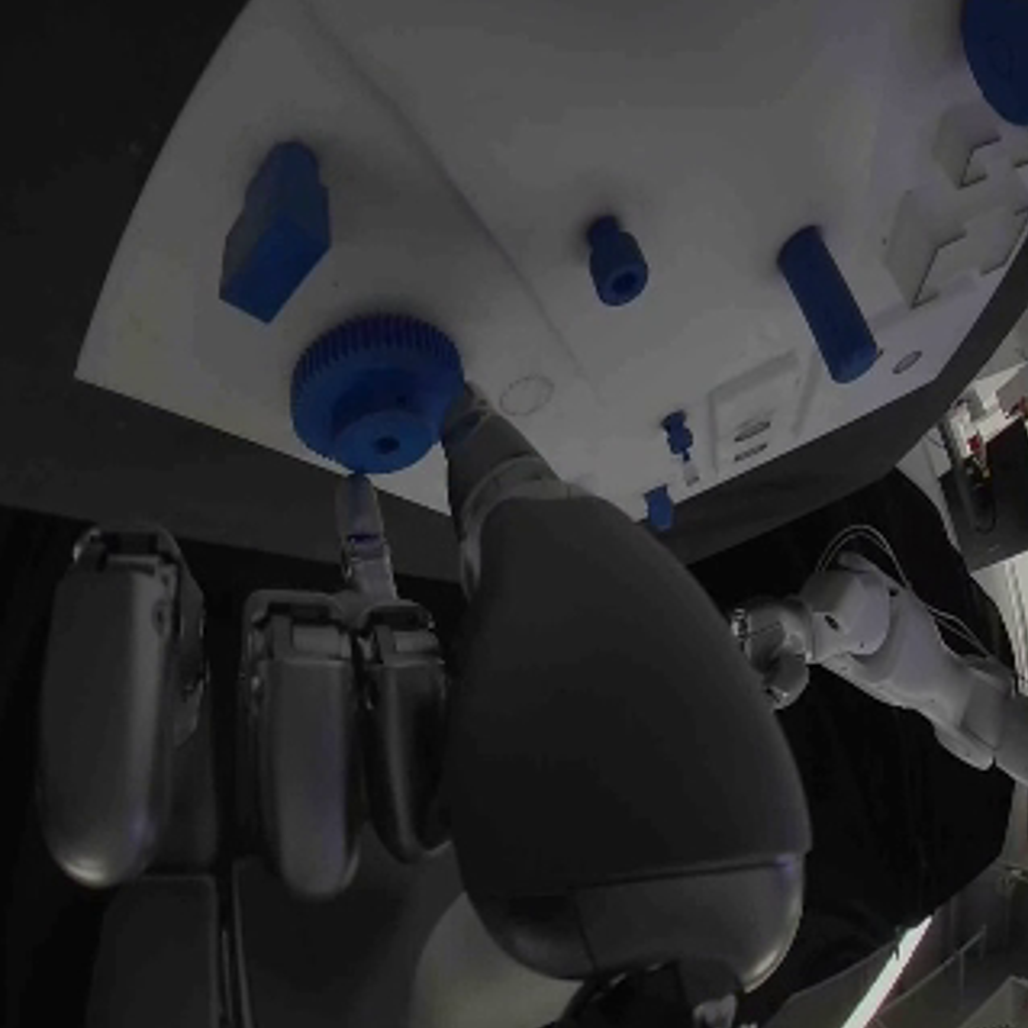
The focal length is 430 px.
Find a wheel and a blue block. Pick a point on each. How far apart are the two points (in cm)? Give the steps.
Wheel: at (378, 388), depth ≈ 12.7 cm
Blue block: at (275, 223), depth ≈ 6.3 cm
Gap in the image plane ≈ 1.0 cm
Depth gap = 12.7 - 6.3 = 6.4 cm
Distance = √(gap in the image plane² + depth gap²) = √(1.0² + 6.4²) = 6.5 cm
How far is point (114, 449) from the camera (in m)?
0.141
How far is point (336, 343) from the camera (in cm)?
11.7
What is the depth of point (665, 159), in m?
0.075
